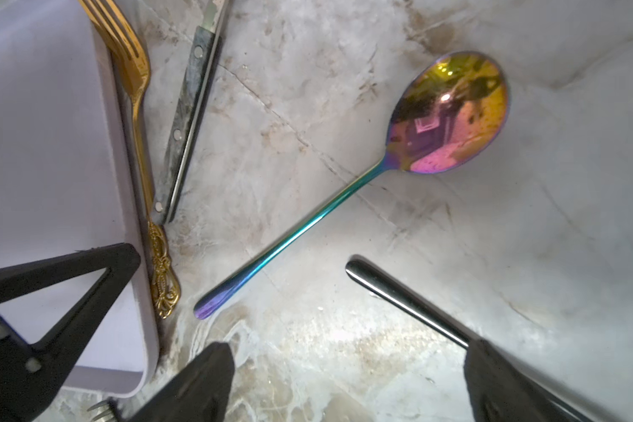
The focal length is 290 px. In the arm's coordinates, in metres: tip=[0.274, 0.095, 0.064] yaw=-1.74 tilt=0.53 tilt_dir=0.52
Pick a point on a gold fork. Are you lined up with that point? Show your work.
Gold fork: at (116, 32)
Spot straight below the gripper: (387, 296)
Error right in the picture ≈ -0.175 m
Error up in the picture ≈ 0.139 m
Picture right, in the arm's axes = (cos(yaw), sin(yaw)) = (cos(-1.74), sin(-1.74)) = (-0.168, -0.986)
Picture up, in the arm's axes = (-sin(yaw), cos(yaw)) = (0.986, -0.168)
Move = error right · picture right + error up · picture up = -0.175 · (-0.168, -0.986) + 0.139 · (0.986, -0.168) = (0.166, 0.149) m
Target = tip + move = (0.274, 0.095) + (0.166, 0.149) = (0.440, 0.244) m
Length of the move = √(0.166² + 0.149²) = 0.223 m
Lined up (within 0.02 m)? 0.223 ≥ 0.02, so no
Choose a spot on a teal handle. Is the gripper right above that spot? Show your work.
Teal handle: at (213, 299)
Spot straight below the gripper: (387, 296)
Error right in the picture ≈ -0.110 m
Error up in the picture ≈ -0.018 m
Picture right, in the arm's axes = (cos(yaw), sin(yaw)) = (cos(-1.74), sin(-1.74)) = (-0.168, -0.986)
Picture up, in the arm's axes = (-sin(yaw), cos(yaw)) = (0.986, -0.168)
Move = error right · picture right + error up · picture up = -0.110 · (-0.168, -0.986) + (-0.018) · (0.986, -0.168) = (0.001, 0.111) m
Target = tip + move = (0.274, 0.095) + (0.001, 0.111) = (0.275, 0.206) m
Length of the move = √(0.001² + 0.111²) = 0.111 m
Lined up (within 0.02 m)? 0.111 ≥ 0.02, so no
